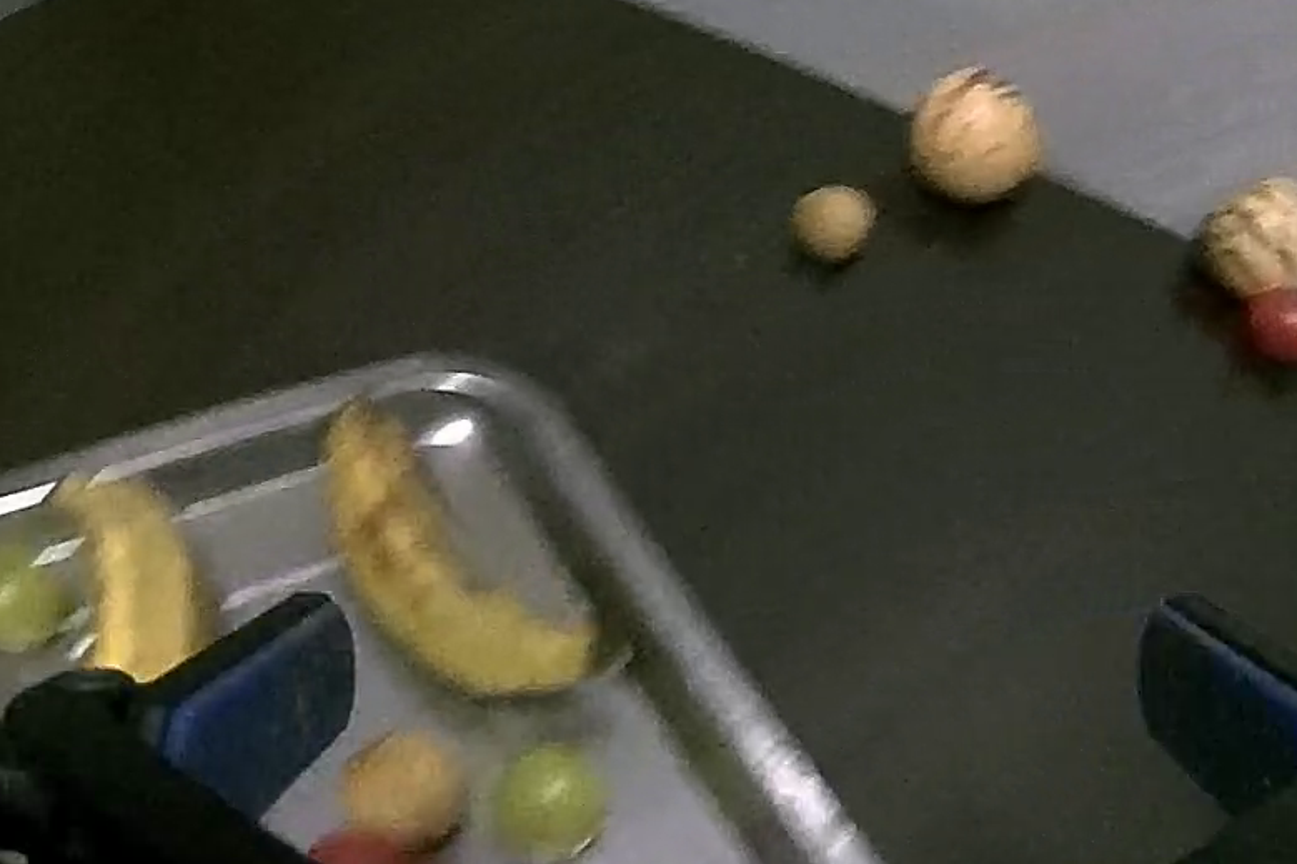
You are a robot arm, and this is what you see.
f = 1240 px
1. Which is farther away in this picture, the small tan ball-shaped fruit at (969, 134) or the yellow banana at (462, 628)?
the small tan ball-shaped fruit
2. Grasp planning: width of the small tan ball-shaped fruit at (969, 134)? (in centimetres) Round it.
5 centimetres
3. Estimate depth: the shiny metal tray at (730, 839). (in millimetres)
279 millimetres
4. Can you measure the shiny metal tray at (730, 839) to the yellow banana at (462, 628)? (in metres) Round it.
0.08 metres
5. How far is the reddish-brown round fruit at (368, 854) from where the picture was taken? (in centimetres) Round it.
23 centimetres
